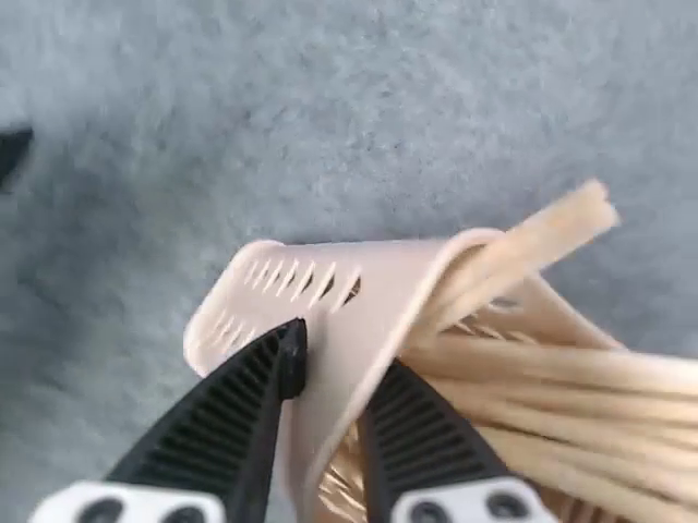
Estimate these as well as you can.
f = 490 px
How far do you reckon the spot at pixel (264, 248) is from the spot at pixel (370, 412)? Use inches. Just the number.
7
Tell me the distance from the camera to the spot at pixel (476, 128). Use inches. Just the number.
12
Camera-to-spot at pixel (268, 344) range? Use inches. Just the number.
5
